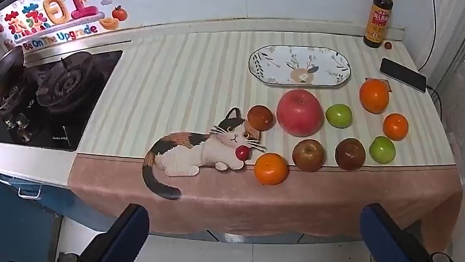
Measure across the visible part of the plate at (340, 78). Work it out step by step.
Real span: about 28.3 cm
Opposite edges: (247, 63), (350, 68)
Span in the image = sqrt((350 - 247)^2 + (68 - 63)^2) = 103 px
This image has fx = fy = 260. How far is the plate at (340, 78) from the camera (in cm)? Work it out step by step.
Distance = focal length * real span / span in the image = 260 * 28.3 / 103 = 71.4 cm
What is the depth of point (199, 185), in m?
0.514
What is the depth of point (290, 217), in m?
0.529
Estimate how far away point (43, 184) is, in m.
0.545
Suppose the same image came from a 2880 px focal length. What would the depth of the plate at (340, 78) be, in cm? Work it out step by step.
Distance = focal length * real span / span in the image = 2880 * 28.3 / 103 = 791.3 cm
